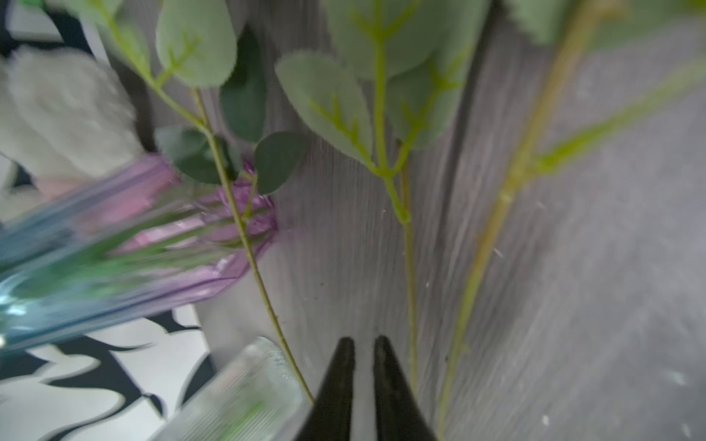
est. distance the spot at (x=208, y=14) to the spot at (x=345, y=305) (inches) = 6.2
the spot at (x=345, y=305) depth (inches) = 6.4
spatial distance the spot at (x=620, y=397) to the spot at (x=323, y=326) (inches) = 6.3
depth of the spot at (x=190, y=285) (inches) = 5.6
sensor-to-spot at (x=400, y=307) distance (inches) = 5.2
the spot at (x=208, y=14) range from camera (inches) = 4.0
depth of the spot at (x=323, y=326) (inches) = 7.5
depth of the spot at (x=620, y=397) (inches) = 3.2
